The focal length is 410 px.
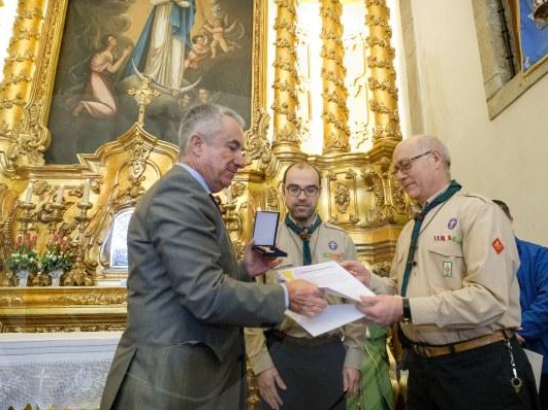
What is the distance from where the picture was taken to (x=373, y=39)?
6153 mm

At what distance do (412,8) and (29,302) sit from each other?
6338 mm

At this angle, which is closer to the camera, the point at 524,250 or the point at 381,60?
the point at 524,250

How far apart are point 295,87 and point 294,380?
16.3ft

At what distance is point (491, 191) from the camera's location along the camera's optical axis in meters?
3.77

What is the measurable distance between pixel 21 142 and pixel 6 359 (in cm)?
412

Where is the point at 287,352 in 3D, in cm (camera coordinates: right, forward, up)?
(7, 211, -77)

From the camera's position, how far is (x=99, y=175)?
5706mm

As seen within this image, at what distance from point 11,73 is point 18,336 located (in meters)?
4.97

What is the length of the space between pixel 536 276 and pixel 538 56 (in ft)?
7.09

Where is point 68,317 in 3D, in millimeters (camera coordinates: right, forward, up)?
(-2211, 4730, -1241)

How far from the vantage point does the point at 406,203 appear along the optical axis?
5126 millimetres

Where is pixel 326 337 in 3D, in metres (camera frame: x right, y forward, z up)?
(0.28, 2.11, -0.69)

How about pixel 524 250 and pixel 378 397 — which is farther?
pixel 378 397

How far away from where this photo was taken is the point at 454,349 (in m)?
1.47

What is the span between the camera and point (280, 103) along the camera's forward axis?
608 cm

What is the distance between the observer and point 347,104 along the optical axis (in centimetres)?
628

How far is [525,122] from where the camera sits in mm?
3341

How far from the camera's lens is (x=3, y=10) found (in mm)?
7135

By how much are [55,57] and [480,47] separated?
227 inches

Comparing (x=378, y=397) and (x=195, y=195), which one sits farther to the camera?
(x=378, y=397)

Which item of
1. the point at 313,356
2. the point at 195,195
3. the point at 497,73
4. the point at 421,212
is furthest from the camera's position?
the point at 497,73

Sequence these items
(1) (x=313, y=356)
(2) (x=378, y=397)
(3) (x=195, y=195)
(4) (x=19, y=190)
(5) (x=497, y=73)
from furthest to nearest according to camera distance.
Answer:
(4) (x=19, y=190) > (5) (x=497, y=73) > (2) (x=378, y=397) > (1) (x=313, y=356) > (3) (x=195, y=195)
